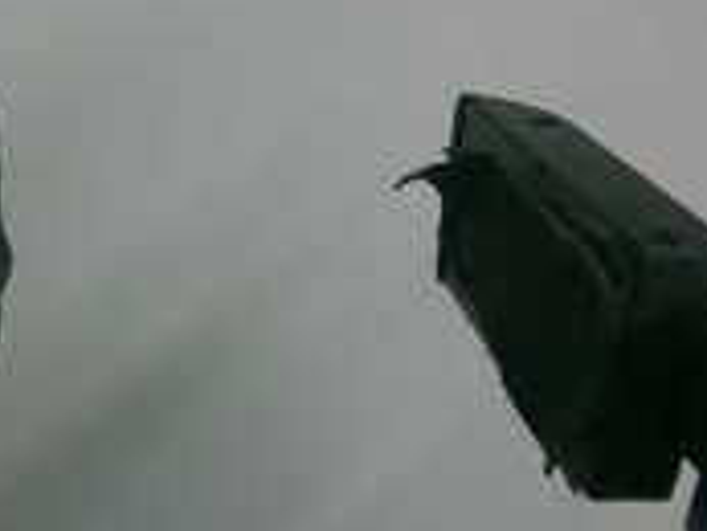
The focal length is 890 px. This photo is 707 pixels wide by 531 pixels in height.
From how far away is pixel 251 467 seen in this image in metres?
0.152

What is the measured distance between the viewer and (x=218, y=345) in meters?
0.158

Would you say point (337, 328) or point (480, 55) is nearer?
point (337, 328)

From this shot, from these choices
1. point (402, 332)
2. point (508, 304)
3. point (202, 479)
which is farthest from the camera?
point (402, 332)

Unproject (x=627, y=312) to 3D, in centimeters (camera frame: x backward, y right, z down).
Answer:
(-8.1, 2.2, 0.4)

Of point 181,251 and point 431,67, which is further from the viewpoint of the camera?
point 431,67

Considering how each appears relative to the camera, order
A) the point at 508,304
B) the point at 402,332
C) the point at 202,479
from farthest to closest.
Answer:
the point at 402,332 > the point at 202,479 > the point at 508,304

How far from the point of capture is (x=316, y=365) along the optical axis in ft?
0.534

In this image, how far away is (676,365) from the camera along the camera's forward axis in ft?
0.273

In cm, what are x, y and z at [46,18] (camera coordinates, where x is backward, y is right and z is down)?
(-17.0, -6.2, -5.0)

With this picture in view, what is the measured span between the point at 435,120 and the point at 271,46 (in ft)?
0.124

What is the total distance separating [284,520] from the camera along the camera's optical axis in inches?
5.92

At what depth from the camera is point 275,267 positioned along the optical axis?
0.167m

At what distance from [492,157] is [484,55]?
0.370 feet

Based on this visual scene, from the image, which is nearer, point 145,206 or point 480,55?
point 145,206

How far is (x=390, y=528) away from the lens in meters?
0.156

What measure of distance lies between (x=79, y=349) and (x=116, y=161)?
0.038 metres

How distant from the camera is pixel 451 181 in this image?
0.109 metres

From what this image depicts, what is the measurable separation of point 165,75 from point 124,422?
2.77 inches

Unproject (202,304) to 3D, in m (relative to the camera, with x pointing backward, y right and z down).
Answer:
(-0.159, -0.027, 0.007)

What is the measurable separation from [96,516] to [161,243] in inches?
1.93

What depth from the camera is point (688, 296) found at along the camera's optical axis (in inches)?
3.18

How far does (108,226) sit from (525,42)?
10.7 centimetres
